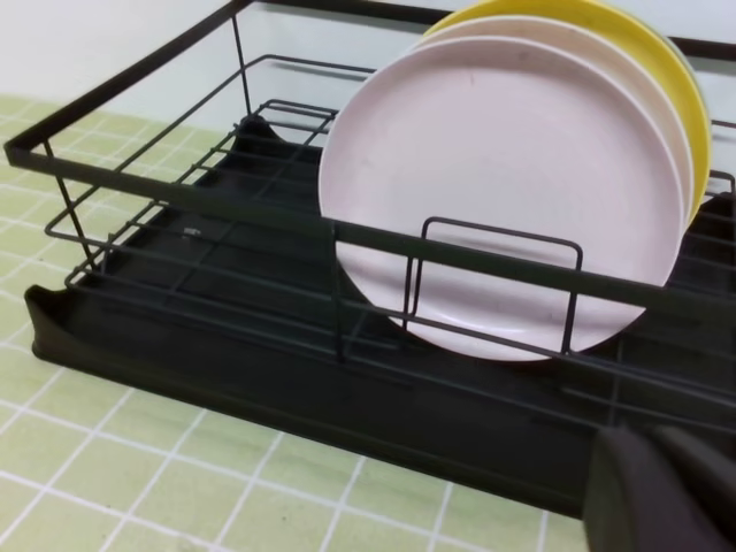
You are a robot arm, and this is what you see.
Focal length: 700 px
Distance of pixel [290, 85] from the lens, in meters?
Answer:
0.608 meters
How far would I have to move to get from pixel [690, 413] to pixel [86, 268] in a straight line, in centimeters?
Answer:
37.6 centimeters
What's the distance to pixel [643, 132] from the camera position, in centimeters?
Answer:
31.7 centimeters
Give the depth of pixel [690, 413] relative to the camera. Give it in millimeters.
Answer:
376 millimeters
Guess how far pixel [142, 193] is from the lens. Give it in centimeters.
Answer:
34.8 centimeters
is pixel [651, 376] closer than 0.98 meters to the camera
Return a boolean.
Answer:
true
